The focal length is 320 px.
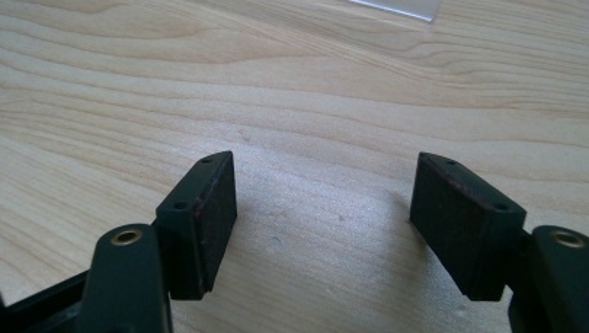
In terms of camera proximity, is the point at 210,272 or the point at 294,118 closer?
the point at 210,272

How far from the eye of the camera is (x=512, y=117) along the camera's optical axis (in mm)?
125

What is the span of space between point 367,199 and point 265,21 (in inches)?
4.01

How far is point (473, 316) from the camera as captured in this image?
9.0 centimetres

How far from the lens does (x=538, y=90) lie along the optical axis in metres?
0.131

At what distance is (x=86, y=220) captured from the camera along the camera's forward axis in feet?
0.346

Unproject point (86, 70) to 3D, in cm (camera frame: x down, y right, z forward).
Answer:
(-4.2, -9.1, 13.9)

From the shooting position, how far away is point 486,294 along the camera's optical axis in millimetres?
66

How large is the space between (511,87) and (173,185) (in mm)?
142

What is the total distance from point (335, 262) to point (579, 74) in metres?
0.138

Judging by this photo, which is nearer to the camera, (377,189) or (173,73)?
(377,189)

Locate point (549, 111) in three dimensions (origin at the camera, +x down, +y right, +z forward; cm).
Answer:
(-2.3, 10.4, 12.6)

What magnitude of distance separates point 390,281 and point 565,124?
98 millimetres

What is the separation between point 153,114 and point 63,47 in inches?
2.51

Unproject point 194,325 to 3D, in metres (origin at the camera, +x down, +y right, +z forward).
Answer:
(0.045, -0.028, 0.090)

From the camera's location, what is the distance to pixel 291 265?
9.8 cm

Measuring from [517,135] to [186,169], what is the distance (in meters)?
0.126

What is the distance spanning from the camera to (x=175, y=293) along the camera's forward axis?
6.9 cm

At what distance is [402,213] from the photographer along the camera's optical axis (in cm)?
10.5

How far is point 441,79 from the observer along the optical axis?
0.134m

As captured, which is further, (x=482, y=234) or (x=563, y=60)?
(x=563, y=60)

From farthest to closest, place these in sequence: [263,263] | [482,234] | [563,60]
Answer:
1. [563,60]
2. [263,263]
3. [482,234]

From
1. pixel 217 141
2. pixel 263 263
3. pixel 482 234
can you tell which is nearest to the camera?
pixel 482 234
